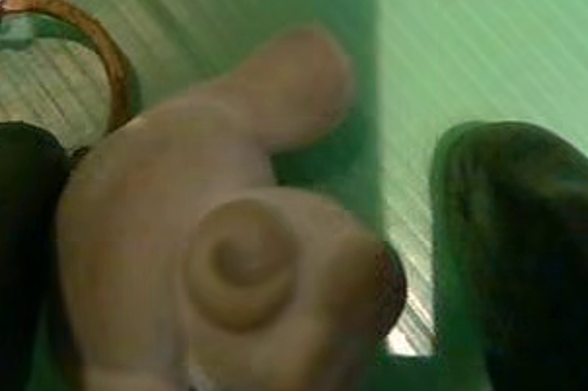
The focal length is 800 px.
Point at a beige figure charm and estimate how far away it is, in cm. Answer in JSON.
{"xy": [213, 281], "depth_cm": 7.9}
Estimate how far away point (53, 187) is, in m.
0.097
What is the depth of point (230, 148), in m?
0.094
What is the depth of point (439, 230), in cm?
10.6
